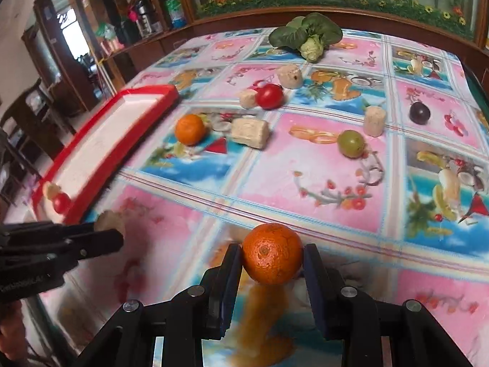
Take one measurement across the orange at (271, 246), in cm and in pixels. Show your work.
Real size ≈ 3.4 cm
Edge pixels: (270, 223), (274, 284)
Size in pixels = √((274 − 270)² + (284 − 223)²) = 61 px
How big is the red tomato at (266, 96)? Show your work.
Real size ≈ 3.3 cm
Edge pixels: (255, 96), (283, 96)
Size in pixels = 283 − 255 = 28 px
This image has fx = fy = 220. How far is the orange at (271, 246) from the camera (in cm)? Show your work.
Depth = focal length × real size / size in pixels = 220 × 3.4 / 61 = 12.3 cm
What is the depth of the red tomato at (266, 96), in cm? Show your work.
Depth = focal length × real size / size in pixels = 220 × 3.3 / 28 = 25.9 cm
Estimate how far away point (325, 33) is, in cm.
31.5
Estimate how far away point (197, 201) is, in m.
0.19
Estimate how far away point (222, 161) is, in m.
0.22
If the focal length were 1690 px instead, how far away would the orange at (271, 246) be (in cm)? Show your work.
Depth = focal length × real size / size in pixels = 1690 × 3.4 / 61 = 94.2 cm
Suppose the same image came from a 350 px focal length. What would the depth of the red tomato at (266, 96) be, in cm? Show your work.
Depth = focal length × real size / size in pixels = 350 × 3.3 / 28 = 41.2 cm
